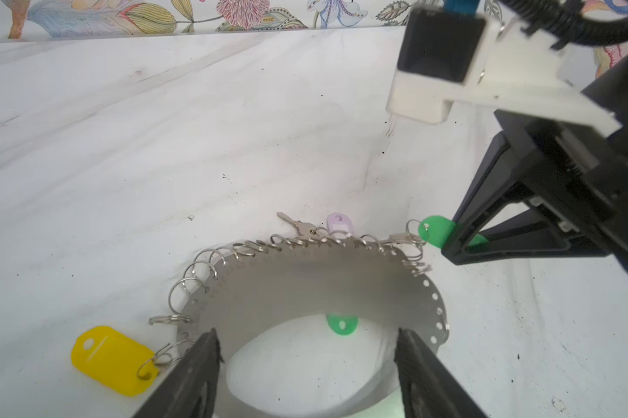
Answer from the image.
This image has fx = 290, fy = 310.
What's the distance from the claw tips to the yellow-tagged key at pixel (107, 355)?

I estimate 14.0 centimeters.

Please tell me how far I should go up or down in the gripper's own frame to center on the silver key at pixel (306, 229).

The TCP, moving up or down in the gripper's own frame to center on the silver key at pixel (306, 229), needs to go 6.0 centimeters down.

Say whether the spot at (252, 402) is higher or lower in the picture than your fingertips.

In the picture, the spot at (252, 402) appears lower than the fingertips.

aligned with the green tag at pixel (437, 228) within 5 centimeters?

no

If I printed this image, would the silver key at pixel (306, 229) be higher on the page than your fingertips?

Yes.

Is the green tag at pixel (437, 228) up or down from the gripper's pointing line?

In the gripper frame, pointing straight at the green tag at pixel (437, 228) requires the gripper to move down.

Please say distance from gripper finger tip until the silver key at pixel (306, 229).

About 15.9 centimeters straight-line.

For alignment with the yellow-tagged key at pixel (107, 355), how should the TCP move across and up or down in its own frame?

Move the gripper 11.2 centimeters left and 6.9 centimeters down.

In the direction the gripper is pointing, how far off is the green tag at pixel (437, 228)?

Roughly 9.8 centimeters ahead of the tips.

